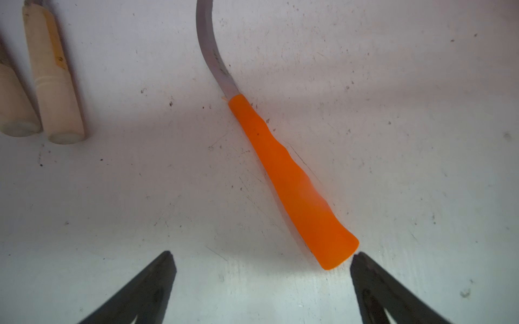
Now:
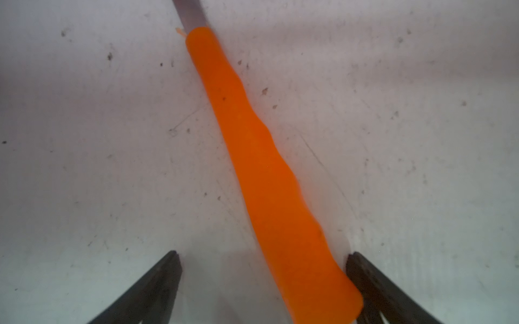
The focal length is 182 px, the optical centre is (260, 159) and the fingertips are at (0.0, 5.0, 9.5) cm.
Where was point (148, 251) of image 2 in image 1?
[195, 227]
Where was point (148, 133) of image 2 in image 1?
[195, 150]
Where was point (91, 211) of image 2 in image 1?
[156, 202]
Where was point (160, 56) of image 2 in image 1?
[202, 102]
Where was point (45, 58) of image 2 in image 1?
[130, 106]
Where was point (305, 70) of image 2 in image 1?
[291, 107]
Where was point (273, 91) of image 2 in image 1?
[273, 120]
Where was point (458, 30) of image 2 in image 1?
[381, 81]
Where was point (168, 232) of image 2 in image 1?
[208, 213]
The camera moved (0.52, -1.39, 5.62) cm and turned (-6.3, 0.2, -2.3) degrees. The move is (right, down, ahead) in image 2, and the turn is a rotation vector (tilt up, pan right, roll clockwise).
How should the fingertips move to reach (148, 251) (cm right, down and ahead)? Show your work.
Same point in image 1: (195, 227)
Lens distortion: small
With the camera's turn undone = (195, 227) rotated by (6.3, -0.2, 2.3) degrees = (194, 203)
Parallax in y = 203 - 251 = -48 px
Pixels from centre = 203 - 159 = 44 px
Depth = (focal length * move down - pixels from centre * move ahead) / parallax = (182 * (-1.39) - 44 * 5.62) / (-48) = (-252.98 - 247.28) / (-48) = -500.26 / (-48) = 10.4 cm
Right of the camera ~ -6.4 cm
Down from the camera ~ 5.0 cm
Offset = (right, down, depth) - fingertips = (-6.4, 5.0, 10.4) - (0.0, 5.0, 9.5) = (-6.4, 0.0, 0.9) cm
Between the fingers? no
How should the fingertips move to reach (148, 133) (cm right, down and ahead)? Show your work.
Same point in image 1: (195, 150)
Lens distortion: small
With the camera's turn undone = (195, 150) rotated by (6.3, -0.2, 2.3) degrees = (194, 127)
Parallax in x = 194 - 148 = 46 px
Pixels from centre = 194 - 260 = -66 px
Depth = (focal length * move right - pixels from centre * move ahead) / parallax = (182 * 0.52 - (-66) * 5.62) / 46 = (94.64 - (-370.92)) / 46 = 465.56 / 46 = 10.1 cm
Right of the camera = (x - centre x) * depth / focal length = (148 - 260) * 10.1 / 182 = -6.2 cm
Down from the camera = (y - centre y) * depth / focal length = (133 - 159) * 10.1 / 182 = -1.4 cm
Offset = (right, down, depth) - fingertips = (-6.2, -1.4, 10.1) - (0.0, 5.0, 9.5) = (-6.2, -6.4, 0.6) cm
Between the fingers? no
